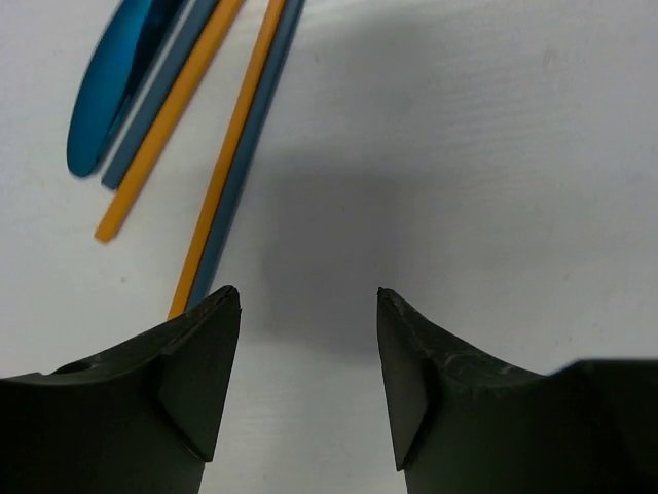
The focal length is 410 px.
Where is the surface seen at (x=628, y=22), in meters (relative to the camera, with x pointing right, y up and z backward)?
(0.091, 0.068, -0.119)

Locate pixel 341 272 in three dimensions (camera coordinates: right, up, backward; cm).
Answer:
(0.9, -0.9, -17.5)

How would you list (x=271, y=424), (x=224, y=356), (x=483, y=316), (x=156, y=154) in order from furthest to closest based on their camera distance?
(x=271, y=424) → (x=483, y=316) → (x=156, y=154) → (x=224, y=356)

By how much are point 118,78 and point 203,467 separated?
5.07 inches

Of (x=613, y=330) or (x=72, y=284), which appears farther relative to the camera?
(x=72, y=284)

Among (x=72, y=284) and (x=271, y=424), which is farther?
(x=271, y=424)

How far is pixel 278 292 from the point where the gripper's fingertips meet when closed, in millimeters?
38

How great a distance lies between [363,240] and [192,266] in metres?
0.08

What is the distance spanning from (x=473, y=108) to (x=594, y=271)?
0.278ft

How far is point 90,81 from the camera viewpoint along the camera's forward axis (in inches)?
5.57

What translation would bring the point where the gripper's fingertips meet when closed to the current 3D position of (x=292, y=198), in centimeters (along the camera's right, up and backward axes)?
(-0.6, 3.8, -1.1)

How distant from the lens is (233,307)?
0.14 meters

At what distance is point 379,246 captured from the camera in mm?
167

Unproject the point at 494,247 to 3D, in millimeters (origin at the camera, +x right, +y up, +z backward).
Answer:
(69, 1, -161)

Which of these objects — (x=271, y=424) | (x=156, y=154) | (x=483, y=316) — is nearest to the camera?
(x=156, y=154)

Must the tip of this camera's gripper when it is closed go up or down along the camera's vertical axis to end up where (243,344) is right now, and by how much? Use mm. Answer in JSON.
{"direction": "down", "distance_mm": 30}

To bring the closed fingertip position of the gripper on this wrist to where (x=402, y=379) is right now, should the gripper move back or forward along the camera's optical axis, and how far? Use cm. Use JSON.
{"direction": "back", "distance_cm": 5.0}

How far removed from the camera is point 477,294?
173 mm

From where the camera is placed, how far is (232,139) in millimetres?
150

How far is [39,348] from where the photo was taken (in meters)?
0.23

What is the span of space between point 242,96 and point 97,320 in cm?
14.3

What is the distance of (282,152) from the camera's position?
151 mm

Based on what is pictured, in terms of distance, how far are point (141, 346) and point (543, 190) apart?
5.56 inches

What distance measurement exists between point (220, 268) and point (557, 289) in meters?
0.14

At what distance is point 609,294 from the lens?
0.17 m

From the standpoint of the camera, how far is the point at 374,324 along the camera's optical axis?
18.8 centimetres

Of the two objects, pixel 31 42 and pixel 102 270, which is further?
pixel 102 270
